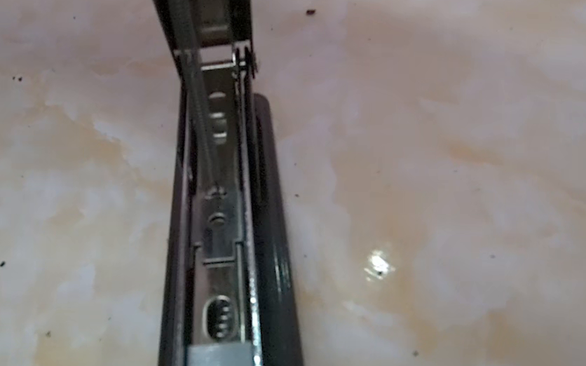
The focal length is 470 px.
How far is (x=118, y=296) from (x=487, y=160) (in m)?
0.117

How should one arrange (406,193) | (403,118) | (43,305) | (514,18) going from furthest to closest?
(514,18)
(403,118)
(406,193)
(43,305)

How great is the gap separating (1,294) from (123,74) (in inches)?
3.87

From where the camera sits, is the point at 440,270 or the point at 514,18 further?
the point at 514,18

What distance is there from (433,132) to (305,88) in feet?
0.157

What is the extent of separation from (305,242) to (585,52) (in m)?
0.122

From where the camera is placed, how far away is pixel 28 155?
166 mm

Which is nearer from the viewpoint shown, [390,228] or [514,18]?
[390,228]

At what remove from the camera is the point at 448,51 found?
0.619 feet

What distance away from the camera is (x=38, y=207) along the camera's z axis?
0.149 metres

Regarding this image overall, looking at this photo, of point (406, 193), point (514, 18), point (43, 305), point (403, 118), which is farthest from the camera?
point (514, 18)

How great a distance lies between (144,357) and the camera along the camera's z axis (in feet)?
0.377

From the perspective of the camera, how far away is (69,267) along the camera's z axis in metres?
0.133

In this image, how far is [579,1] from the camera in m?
0.203

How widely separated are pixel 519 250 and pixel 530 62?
0.078m

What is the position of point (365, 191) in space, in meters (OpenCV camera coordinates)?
(0.021, 0.003, 0.148)

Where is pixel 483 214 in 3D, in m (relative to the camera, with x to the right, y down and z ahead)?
(0.052, 0.009, 0.140)

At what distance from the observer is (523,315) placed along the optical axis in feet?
0.396

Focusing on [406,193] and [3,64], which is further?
[3,64]

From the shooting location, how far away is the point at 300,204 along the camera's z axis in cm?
14.5

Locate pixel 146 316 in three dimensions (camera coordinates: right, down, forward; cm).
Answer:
(-4.0, 3.5, 12.3)

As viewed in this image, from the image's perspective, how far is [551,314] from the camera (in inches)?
4.76

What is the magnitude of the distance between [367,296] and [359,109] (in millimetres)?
69
